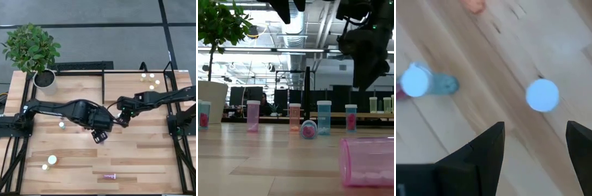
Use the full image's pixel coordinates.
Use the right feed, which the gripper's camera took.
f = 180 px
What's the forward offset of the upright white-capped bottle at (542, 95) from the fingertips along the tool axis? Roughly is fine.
3 centimeters
